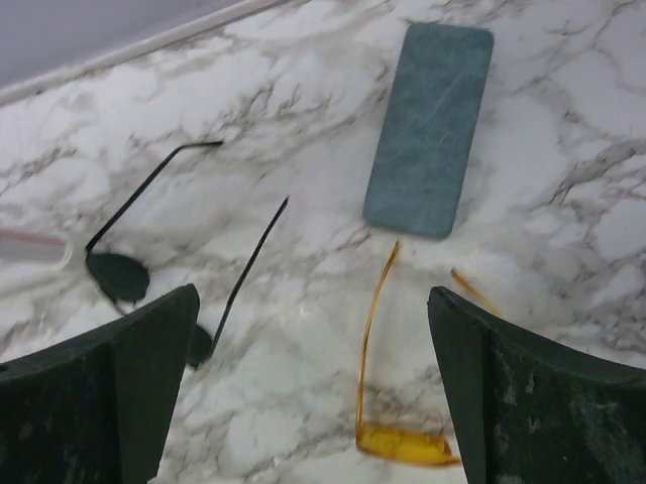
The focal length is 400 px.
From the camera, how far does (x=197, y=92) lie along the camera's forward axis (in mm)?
371

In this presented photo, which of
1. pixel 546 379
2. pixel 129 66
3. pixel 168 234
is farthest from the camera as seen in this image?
pixel 129 66

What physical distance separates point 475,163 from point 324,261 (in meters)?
0.14

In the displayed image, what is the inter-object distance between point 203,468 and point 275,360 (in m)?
0.11

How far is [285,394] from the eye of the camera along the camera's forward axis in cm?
32.6

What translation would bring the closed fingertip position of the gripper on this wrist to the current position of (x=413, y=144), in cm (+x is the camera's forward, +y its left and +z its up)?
(14.1, -7.0, 9.3)

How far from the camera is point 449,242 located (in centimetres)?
31.2

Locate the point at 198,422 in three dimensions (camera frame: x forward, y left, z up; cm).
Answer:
(33.8, 11.0, -15.4)

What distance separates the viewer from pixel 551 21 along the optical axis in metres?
0.31

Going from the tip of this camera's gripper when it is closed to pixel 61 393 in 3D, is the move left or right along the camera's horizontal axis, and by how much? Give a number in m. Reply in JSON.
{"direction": "left", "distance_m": 0.045}

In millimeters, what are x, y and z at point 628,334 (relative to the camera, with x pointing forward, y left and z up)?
(281, -217, -64)

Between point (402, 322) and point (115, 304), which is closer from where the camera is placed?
point (402, 322)

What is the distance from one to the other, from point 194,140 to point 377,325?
234 mm

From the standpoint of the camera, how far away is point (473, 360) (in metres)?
0.10

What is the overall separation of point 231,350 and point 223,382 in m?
0.03

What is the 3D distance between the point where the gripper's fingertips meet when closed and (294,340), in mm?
191

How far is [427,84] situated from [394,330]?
0.19 meters

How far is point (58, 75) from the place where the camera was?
0.41 metres

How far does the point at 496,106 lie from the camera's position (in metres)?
0.32

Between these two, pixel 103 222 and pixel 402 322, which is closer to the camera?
pixel 402 322

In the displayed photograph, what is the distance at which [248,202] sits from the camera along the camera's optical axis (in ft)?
1.15

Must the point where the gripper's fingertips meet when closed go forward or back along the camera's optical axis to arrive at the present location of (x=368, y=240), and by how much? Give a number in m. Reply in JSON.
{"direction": "forward", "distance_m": 0.176}

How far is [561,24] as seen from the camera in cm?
31.2

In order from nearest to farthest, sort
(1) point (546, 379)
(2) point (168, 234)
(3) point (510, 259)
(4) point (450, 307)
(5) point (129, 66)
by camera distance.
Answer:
(1) point (546, 379) < (4) point (450, 307) < (3) point (510, 259) < (2) point (168, 234) < (5) point (129, 66)

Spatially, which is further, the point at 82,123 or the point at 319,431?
the point at 82,123

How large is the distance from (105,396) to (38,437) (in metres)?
0.02

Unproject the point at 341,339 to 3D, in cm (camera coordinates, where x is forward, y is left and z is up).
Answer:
(32.1, -1.3, -7.7)
